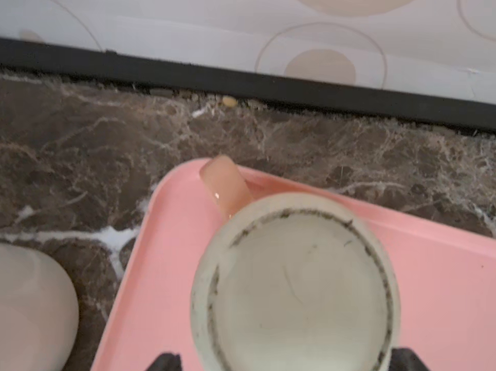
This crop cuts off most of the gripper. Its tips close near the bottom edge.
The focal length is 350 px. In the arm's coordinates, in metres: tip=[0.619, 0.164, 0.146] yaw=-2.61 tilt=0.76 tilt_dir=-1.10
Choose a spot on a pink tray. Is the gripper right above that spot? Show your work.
Pink tray: at (479, 292)
Going straight down, the gripper lands at: (277, 350)
Gap right in the picture ≈ 0.136 m
Gap up in the picture ≈ 0.016 m
Picture right, in the arm's axes = (cos(yaw), sin(yaw)) = (cos(-2.61), sin(-2.61)) = (-0.862, -0.507)
Picture up, in the arm's axes = (-sin(yaw), cos(yaw)) = (0.507, -0.862)
Move = gap right × picture right + gap up × picture up = 0.136 × (-0.862, -0.507) + 0.016 × (0.507, -0.862) = (-0.109, -0.083) m
Target = tip + move = (0.619, 0.164) + (-0.109, -0.083) = (0.510, 0.081) m
Length of the move = √((-0.109)² + (-0.083)²) = 0.137 m
Lined up (within 0.02 m)? 0.137 ≥ 0.02, so no
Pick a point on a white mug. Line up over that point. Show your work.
White mug: at (294, 292)
Going straight down, the gripper lands at: (277, 350)
Gap right in the picture ≈ 0.006 m
Gap up in the picture ≈ 0.018 m
Picture right, in the arm's axes = (cos(yaw), sin(yaw)) = (cos(-2.61), sin(-2.61)) = (-0.862, -0.507)
Picture up, in the arm's axes = (-sin(yaw), cos(yaw)) = (0.507, -0.862)
Move = gap right × picture right + gap up × picture up = 0.006 × (-0.862, -0.507) + 0.018 × (0.507, -0.862) = (0.004, -0.019) m
Target = tip + move = (0.619, 0.164) + (0.004, -0.019) = (0.623, 0.145) m
Length of the move = √(0.004² + (-0.019)²) = 0.019 m
Lined up to begin with (within 0.02 m)? 0.019 < 0.02, so yes
